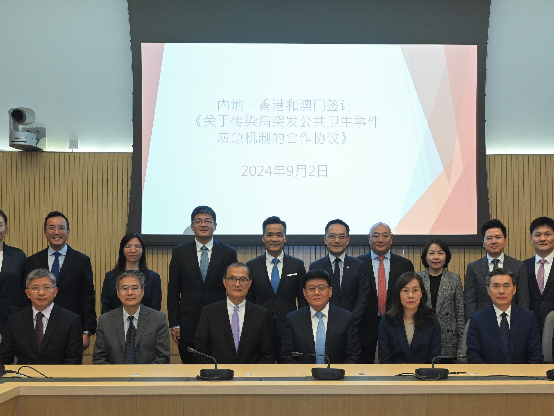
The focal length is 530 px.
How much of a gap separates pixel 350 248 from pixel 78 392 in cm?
269

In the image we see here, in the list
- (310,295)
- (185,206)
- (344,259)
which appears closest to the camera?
(310,295)

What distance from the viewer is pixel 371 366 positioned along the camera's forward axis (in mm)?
2488

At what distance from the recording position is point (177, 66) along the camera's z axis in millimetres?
4514

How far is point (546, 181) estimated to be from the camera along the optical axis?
4.40 metres

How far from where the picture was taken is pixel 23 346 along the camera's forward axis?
2886 millimetres

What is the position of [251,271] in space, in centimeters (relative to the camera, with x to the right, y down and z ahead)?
(-16, 40, 334)

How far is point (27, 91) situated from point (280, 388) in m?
3.79

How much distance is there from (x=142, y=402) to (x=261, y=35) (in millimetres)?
3265

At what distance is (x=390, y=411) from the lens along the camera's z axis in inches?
81.7

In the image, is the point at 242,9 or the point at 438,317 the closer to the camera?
the point at 438,317

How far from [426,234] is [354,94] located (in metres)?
1.33

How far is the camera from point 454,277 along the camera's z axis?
3.25m

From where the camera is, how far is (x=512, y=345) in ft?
8.95

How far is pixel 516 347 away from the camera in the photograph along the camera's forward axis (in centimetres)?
273

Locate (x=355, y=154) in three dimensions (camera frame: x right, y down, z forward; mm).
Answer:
(664, -453, 4406)

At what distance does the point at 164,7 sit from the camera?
4500 millimetres

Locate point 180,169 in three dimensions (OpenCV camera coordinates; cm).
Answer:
(-80, -32, 445)

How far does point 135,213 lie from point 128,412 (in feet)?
8.12

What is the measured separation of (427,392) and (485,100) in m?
3.12

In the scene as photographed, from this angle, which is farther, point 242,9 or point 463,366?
point 242,9

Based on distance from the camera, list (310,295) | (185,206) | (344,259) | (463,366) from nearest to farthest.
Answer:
(463,366)
(310,295)
(344,259)
(185,206)

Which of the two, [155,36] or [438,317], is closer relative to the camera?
[438,317]
